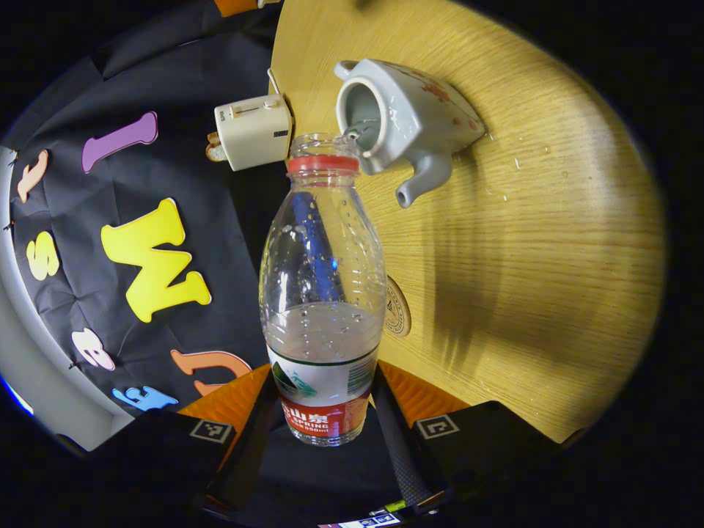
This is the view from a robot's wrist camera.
- the spot at pixel (339, 355) distance from lens: 0.093m.
- measured distance the spot at pixel (274, 243) to the spot at pixel (358, 303): 0.045m.
- the spot at pixel (513, 312) farther than the spot at pixel (274, 243) by: 0.037m.
- the spot at pixel (343, 441) to the spot at pixel (378, 281) dist: 0.128m.
